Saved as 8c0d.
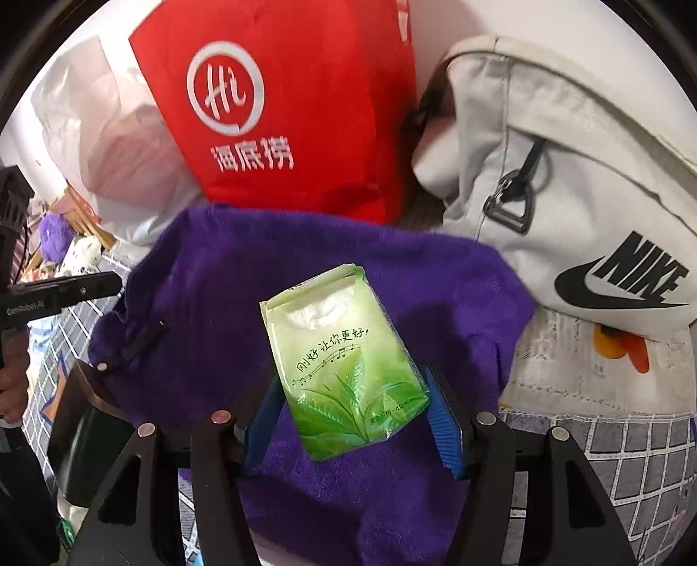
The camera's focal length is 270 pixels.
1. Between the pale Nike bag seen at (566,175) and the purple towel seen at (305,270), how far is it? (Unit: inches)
8.1 inches
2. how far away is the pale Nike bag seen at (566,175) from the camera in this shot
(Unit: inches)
4.2 inches
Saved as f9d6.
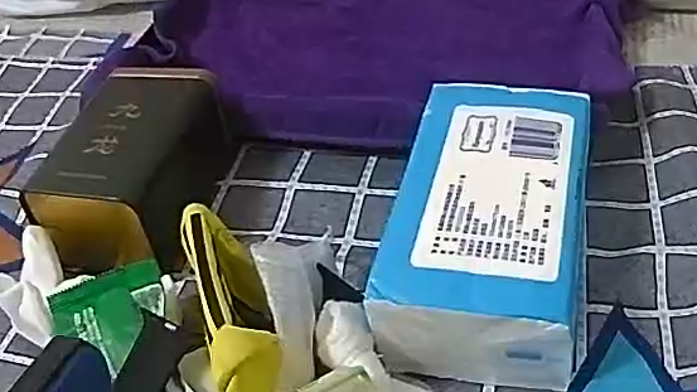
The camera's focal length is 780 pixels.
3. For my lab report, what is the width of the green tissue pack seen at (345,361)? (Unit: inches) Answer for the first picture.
1.9 inches
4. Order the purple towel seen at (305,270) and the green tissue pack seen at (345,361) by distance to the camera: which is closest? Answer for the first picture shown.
the green tissue pack
